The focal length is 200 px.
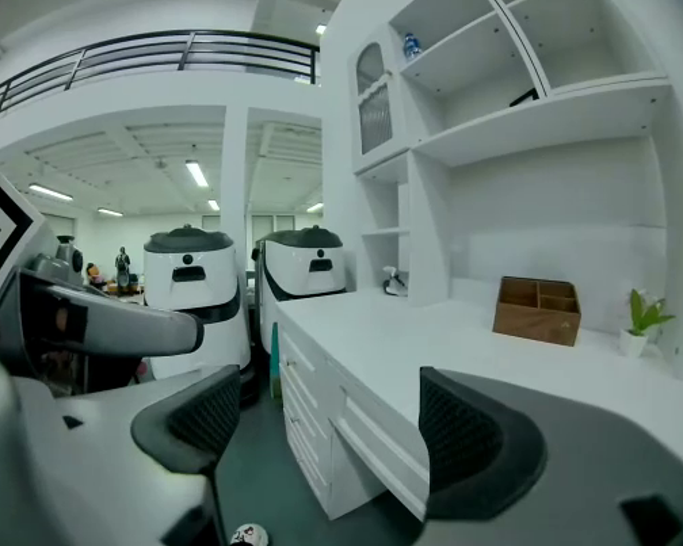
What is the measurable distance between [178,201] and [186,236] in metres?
4.49

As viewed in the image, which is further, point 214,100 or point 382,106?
point 214,100

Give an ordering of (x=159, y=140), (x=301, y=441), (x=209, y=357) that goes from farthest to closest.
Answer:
1. (x=159, y=140)
2. (x=209, y=357)
3. (x=301, y=441)

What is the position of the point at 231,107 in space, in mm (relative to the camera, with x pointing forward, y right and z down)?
(1422, -993, -1540)

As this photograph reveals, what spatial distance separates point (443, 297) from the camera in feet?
2.36

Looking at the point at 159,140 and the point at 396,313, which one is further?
the point at 159,140

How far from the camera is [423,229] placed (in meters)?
0.63

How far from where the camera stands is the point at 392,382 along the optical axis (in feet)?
0.89

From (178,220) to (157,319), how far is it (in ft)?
18.85

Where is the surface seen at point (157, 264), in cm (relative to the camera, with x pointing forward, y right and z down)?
(77.5, -88.7, -3.7)

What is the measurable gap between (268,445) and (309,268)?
0.97 metres

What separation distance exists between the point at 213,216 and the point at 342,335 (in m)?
5.39

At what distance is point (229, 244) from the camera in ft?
3.49

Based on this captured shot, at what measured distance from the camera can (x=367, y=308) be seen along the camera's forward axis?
2.066 feet

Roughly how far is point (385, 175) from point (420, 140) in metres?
0.21

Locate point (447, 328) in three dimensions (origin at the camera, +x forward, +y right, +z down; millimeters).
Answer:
(454, 252, 131)

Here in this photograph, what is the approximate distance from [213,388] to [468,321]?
57.7cm

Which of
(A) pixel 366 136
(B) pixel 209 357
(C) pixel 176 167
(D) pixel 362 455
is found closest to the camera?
(D) pixel 362 455

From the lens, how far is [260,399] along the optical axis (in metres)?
1.10

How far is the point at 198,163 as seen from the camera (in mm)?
2349

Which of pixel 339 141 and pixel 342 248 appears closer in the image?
pixel 342 248

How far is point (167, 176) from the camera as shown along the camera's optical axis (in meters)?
2.89

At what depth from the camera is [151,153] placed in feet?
6.92
